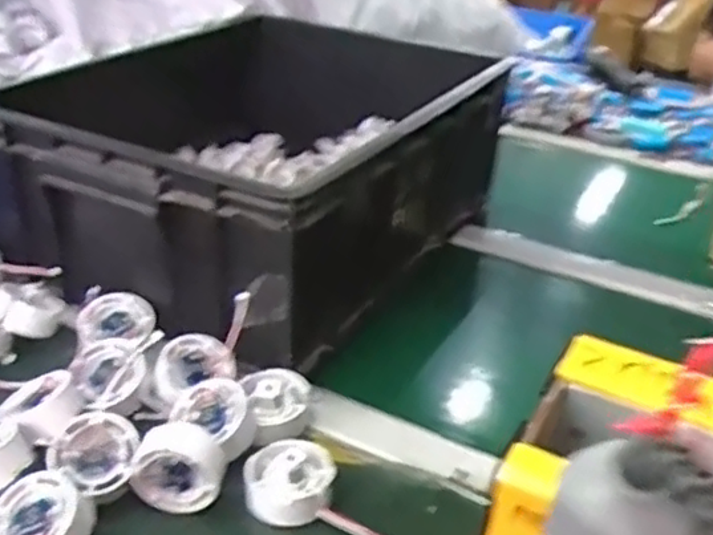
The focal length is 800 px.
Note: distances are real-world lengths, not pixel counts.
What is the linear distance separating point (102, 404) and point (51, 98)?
34.8 centimetres

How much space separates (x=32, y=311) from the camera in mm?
661

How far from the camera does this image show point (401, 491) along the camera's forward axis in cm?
52.2

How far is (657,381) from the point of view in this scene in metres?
0.406

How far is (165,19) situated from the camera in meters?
1.035

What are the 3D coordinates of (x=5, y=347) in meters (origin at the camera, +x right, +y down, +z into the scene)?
(-0.283, 0.064, 0.639)

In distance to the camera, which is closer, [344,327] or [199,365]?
[199,365]

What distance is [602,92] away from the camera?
130.2 cm

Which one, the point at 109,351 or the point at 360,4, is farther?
the point at 360,4

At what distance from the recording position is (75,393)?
0.560 metres

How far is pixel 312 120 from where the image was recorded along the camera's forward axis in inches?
42.17

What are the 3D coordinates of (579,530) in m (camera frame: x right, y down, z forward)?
(0.053, 0.062, 0.193)

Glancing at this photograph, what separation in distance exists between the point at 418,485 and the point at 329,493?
0.059 meters

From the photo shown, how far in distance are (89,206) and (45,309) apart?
117mm

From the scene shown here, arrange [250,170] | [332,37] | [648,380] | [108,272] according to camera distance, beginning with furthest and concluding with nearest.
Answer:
1. [332,37]
2. [250,170]
3. [108,272]
4. [648,380]

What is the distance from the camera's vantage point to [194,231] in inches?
23.02

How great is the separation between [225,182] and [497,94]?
0.419m

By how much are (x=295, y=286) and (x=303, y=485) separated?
14.5 cm

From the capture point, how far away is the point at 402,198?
730 mm

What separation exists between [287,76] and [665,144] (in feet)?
1.796

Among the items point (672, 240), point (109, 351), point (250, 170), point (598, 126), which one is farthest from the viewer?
point (598, 126)

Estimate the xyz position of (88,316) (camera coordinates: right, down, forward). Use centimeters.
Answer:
(-21.6, 4.0, 63.8)

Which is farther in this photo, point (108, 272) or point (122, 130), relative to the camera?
point (122, 130)
